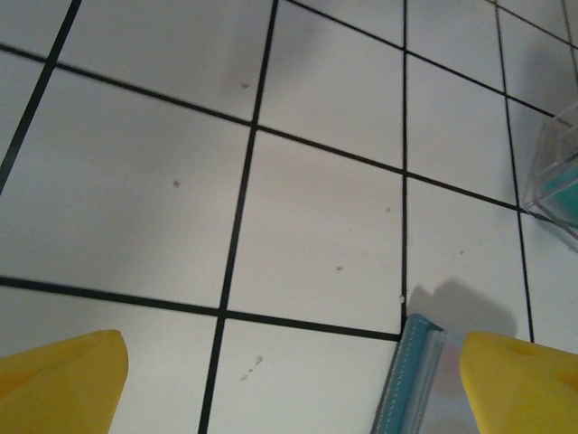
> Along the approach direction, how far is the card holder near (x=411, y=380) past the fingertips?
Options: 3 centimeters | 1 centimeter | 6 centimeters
6 centimeters
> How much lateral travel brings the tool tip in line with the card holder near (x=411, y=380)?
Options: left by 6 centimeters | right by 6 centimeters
right by 6 centimeters
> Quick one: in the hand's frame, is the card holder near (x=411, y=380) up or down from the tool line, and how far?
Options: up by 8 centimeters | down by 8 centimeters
down by 8 centimeters
